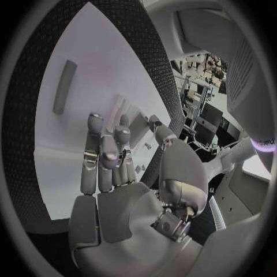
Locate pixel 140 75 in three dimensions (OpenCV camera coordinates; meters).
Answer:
(0.008, -0.099, 0.135)

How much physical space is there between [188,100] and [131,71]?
1345mm

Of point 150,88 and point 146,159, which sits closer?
point 150,88

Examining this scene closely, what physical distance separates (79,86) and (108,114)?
0.200 feet

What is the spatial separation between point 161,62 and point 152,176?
53.8 cm

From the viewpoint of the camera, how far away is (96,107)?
10.7 cm

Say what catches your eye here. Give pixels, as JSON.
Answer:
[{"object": "long grey bar", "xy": [65, 86]}]

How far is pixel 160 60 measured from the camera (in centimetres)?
15.1

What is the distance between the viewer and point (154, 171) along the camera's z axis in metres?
0.52

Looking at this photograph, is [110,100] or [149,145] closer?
[110,100]

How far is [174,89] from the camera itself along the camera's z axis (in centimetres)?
25.7

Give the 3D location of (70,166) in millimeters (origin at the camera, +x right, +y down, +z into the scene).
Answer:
(-116, 41, 103)

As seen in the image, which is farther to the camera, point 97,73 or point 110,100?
point 110,100

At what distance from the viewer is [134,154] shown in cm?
23.5

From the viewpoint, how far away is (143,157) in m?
0.28

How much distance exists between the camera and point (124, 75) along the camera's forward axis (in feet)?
0.38

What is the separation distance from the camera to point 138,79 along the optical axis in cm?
13.7

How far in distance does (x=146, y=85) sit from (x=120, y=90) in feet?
0.22
